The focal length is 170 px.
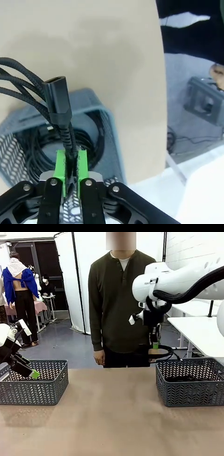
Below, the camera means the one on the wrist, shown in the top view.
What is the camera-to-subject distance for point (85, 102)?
264 millimetres

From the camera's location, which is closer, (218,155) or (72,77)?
(72,77)

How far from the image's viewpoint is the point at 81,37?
0.996 feet

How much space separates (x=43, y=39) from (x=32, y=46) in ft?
0.088

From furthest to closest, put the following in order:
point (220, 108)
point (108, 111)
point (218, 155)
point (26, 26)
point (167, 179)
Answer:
point (218, 155)
point (167, 179)
point (220, 108)
point (26, 26)
point (108, 111)

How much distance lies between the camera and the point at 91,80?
0.345 m

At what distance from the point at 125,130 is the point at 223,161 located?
510mm

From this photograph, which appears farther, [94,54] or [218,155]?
[218,155]

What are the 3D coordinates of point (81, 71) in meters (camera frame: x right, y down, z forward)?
(-0.062, -0.082, 0.332)

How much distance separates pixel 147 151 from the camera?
18.18 inches

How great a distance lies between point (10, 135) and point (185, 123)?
1.572 meters

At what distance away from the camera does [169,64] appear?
1.280 metres

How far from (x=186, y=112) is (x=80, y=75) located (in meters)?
1.420

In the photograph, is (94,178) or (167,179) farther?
(167,179)

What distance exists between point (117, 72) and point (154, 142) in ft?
0.719

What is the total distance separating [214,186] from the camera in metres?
0.654

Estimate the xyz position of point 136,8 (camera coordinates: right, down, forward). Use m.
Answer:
(0.054, -0.210, 0.301)

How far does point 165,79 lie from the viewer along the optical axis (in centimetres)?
38.2

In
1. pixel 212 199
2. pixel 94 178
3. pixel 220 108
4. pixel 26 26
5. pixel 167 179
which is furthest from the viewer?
pixel 167 179

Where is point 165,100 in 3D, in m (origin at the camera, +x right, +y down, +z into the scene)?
(0.131, -0.027, 0.406)

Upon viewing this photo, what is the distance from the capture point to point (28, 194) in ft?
0.266

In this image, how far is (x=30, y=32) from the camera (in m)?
0.273

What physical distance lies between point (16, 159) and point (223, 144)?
89.05 inches
